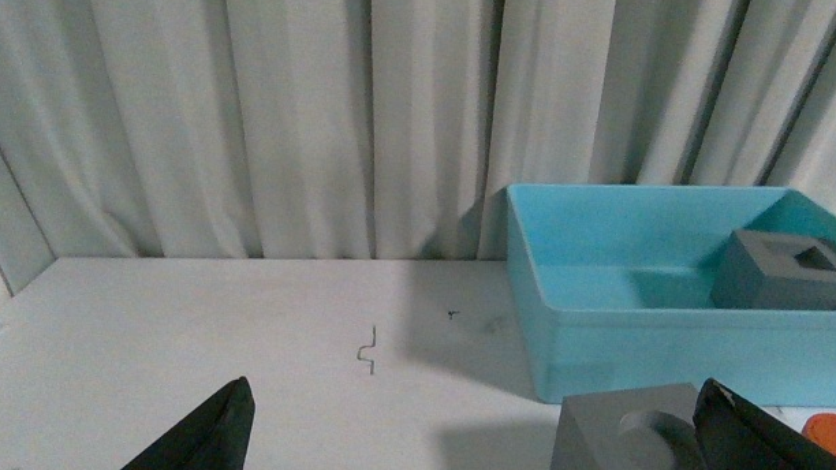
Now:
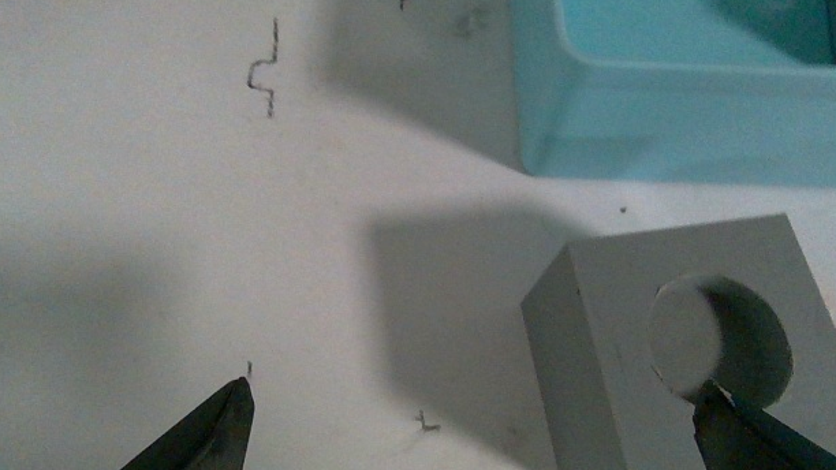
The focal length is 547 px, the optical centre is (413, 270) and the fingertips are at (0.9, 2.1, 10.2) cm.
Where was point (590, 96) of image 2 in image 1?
[568, 333]
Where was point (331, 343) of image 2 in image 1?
out of view
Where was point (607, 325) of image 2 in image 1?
[594, 435]
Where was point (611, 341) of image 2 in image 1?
[600, 446]
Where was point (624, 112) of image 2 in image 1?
[590, 343]
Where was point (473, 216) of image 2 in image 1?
[508, 425]
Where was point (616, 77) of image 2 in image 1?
[581, 318]
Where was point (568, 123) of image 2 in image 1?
[559, 354]
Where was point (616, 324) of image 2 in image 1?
[600, 434]
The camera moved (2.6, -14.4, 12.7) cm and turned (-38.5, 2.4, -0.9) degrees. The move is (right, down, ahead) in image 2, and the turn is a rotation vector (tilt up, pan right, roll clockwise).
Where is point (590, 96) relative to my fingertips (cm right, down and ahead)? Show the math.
Same point in image 1: (568, 333)
Lens distortion: small
Corrected for the turn = (568, 333) rotated by (38.5, -2.4, 0.9) degrees = (568, -66)
Parallax in y = -66 - 96 = -162 px
Pixels from centre = -66 - 270 = -336 px
Depth = (focal length * move down - pixels from centre * move ahead) / parallax = (547 * (-14.4) - (-336) * 12.7) / (-162) = (-7876.8 - (-4267.2)) / (-162) = -3609.6 / (-162) = 22.3 cm
Right of the camera = (x - centre x) * depth / focal length = (590 - 413) * 22.3 / 547 = 7.2 cm
Down from the camera = (y - centre y) * depth / focal length = (96 - 270) * 22.3 / 547 = -7.1 cm
Offset = (right, down, depth) - fingertips = (7.2, -7.1, 22.3) - (0.9, 2.1, 10.2) = (6.3, -9.2, 12.1) cm
Would the fingertips close on that exact spot? no
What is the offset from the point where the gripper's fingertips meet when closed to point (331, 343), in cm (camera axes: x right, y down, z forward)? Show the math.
Same point in image 1: out of view, so can't triangulate
Estimated depth ~ 26.8 cm
Right of the camera = (x - centre x) * depth / focal length = (331 - 413) * 26.8 / 547 = -4.0 cm
Down from the camera = (y - centre y) * depth / focal length = (343 - 270) * 26.8 / 547 = 3.6 cm
Offset = (right, down, depth) - fingertips = (-4.0, 3.6, 26.8) - (0.9, 2.1, 10.2) = (-4.9, 1.5, 16.6) cm
Would the fingertips close on that exact spot? no
